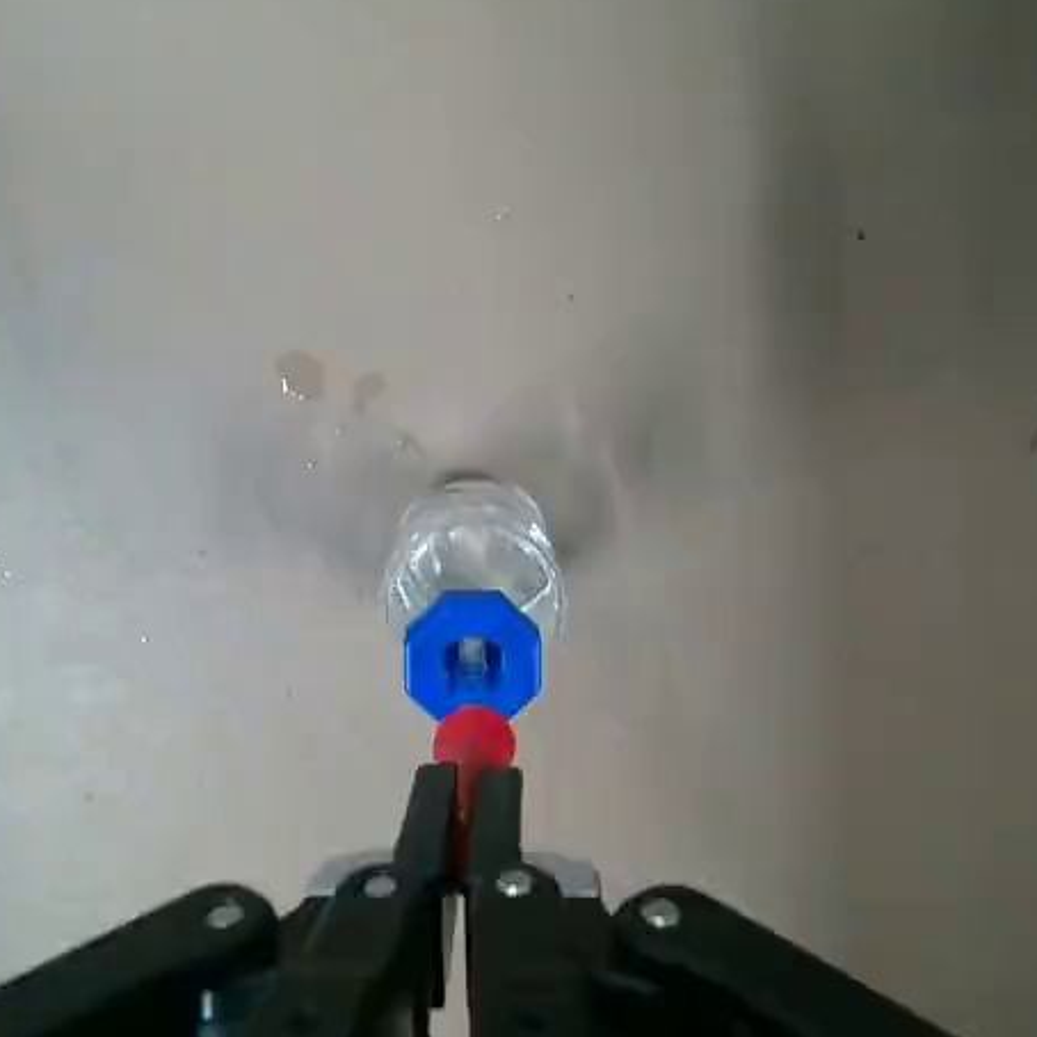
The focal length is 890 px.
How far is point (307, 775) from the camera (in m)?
0.34
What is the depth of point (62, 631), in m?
0.32
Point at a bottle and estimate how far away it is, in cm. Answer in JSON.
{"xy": [469, 535], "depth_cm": 26.4}
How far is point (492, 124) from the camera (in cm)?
29.1
